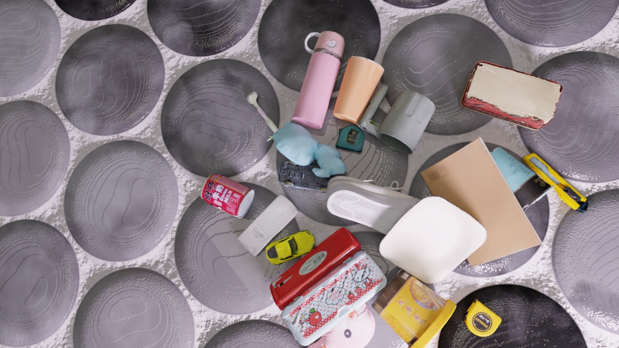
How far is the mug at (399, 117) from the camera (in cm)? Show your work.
Opposite edges: (414, 91), (385, 145)
Actual span across the view ≈ 12.3 cm
Span in pixels = √((414 - 385)² + (145 - 91)²) = 61 px
Focal length ≈ 440 px
Distance from the camera = focal length × actual span / span in pixels = 440 × 12.3 / 61 = 88.7 cm
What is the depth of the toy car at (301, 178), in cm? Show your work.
Opposite edges: (278, 171), (329, 179)
Actual span across the view ≈ 10.7 cm
Span in pixels = √((329 - 278)² + (179 - 171)²) = 52 px
Distance from the camera = focal length × actual span / span in pixels = 440 × 10.7 / 52 = 90.5 cm
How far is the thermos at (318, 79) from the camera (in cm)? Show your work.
Opposite edges: (328, 30), (306, 127)
Actual span across the view ≈ 20.7 cm
Span in pixels = √((328 - 306)² + (127 - 30)²) = 99 px
Distance from the camera = focal length × actual span / span in pixels = 440 × 20.7 / 99 = 92.0 cm
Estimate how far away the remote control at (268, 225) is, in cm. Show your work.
Opposite edges: (291, 201), (245, 248)
Actual span across the view ≈ 13.5 cm
Span in pixels = √((291 - 245)² + (248 - 201)²) = 66 px
Distance from the camera = focal length × actual span / span in pixels = 440 × 13.5 / 66 = 90.0 cm
